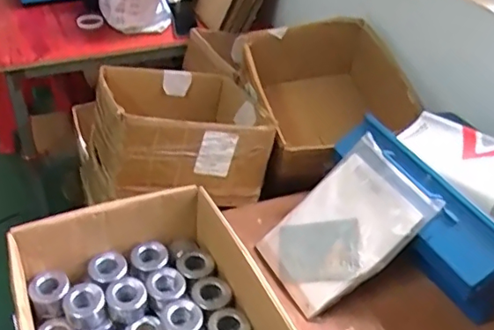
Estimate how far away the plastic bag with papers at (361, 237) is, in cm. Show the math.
Edge pixels: (402, 172), (286, 290)
Real span ≈ 28.3 cm
Span in pixels = √((402 − 286)² + (290 − 172)²) = 165 px
Focal length ≈ 540 px
Depth = focal length × real span / span in pixels = 540 × 28.3 / 165 = 92.6 cm
